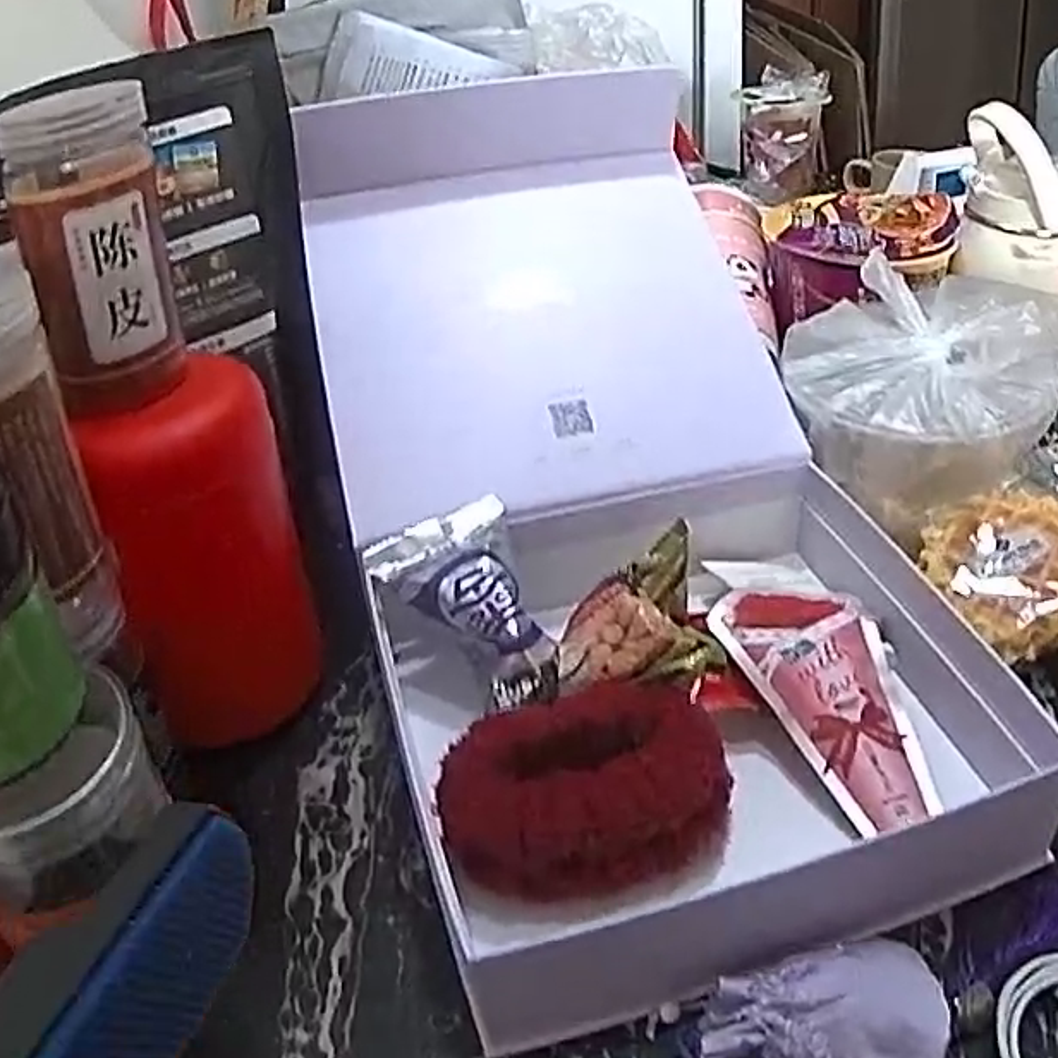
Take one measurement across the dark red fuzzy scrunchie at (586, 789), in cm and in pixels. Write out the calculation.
Physical size ≈ 10.4 cm
Edges: (442, 835), (728, 758)
Size in pixels = √((728 − 442)² + (835 − 758)²) = 296 px
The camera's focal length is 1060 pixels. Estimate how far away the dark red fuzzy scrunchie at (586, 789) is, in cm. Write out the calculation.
Depth = focal length × physical size / size in pixels = 1060 × 10.4 / 296 = 37.2 cm
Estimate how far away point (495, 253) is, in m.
0.54
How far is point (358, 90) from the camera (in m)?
0.64
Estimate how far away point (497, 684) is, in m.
0.41
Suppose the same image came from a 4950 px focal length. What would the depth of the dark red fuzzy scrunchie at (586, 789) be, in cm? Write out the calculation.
Depth = focal length × physical size / size in pixels = 4950 × 10.4 / 296 = 173.9 cm
